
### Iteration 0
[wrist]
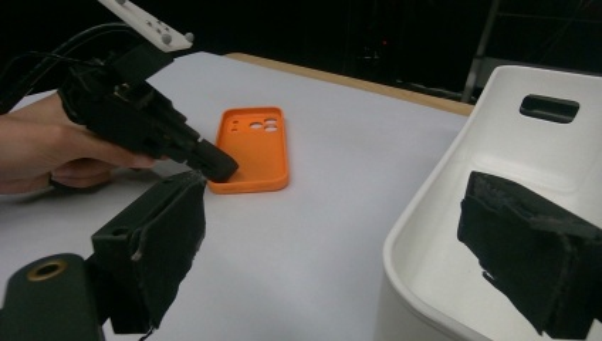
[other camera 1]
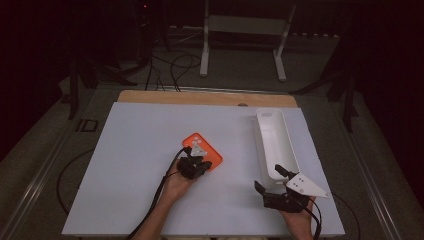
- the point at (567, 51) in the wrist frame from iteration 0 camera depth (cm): 144
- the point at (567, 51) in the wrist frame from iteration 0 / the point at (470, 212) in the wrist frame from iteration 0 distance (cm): 190

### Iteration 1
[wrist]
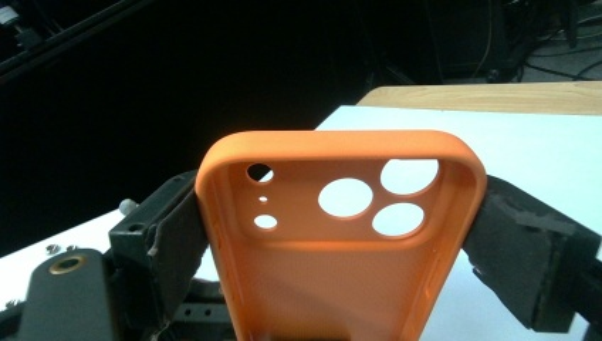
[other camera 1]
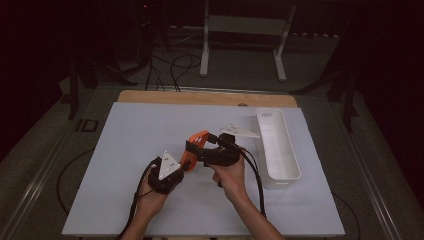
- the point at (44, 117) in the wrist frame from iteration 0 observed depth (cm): 22
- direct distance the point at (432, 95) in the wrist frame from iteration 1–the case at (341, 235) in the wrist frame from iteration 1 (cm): 46
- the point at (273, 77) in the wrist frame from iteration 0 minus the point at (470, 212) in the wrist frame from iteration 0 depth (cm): 45
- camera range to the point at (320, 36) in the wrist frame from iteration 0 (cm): 152
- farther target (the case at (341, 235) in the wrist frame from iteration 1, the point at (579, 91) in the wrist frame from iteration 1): point at (579, 91) in the wrist frame from iteration 1
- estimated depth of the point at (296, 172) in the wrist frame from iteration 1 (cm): 9
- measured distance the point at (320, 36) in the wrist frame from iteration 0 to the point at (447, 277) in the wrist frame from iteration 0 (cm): 150
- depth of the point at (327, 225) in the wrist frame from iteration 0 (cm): 24
